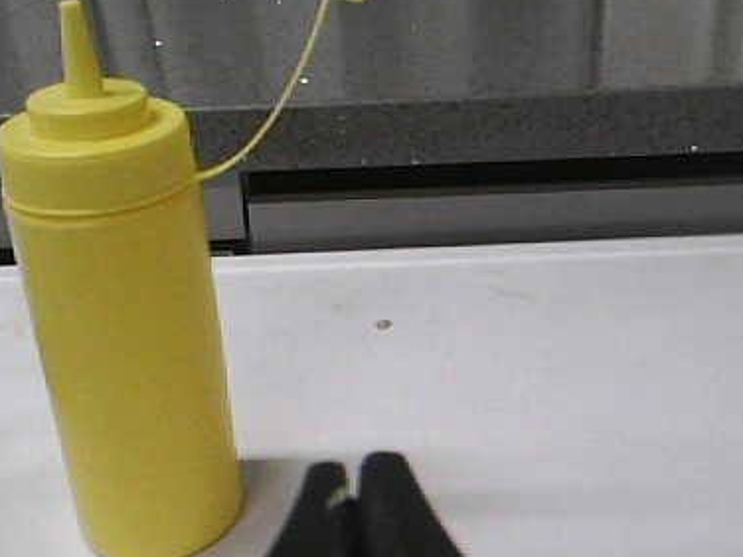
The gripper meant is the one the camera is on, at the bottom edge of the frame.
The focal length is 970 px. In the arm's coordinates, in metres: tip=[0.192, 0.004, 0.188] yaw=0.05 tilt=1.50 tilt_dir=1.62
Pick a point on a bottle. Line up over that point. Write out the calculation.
Bottle: at (127, 350)
Where the gripper would land: below the picture
Gap right in the picture ≈ -0.085 m
Gap up in the picture ≈ 0.187 m
Picture right, in the arm's axes = (cos(yaw), sin(yaw)) = (cos(0.05), sin(0.05)) = (0.999, 0.050)
Picture up, in the arm's axes = (-sin(yaw), cos(yaw)) = (-0.050, 0.999)
Move = gap right × picture right + gap up × picture up = -0.085 × (0.999, 0.050) + 0.187 × (-0.050, 0.999) = (-0.094, 0.183) m
New position = tip + move = (0.192, 0.004) + (-0.094, 0.183) = (0.098, 0.187) m
Distance to move = √((-0.094)² + 0.183²) = 0.206 m
Lined up before the move (within 0.02 m)? 0.206 ≥ 0.02, so no
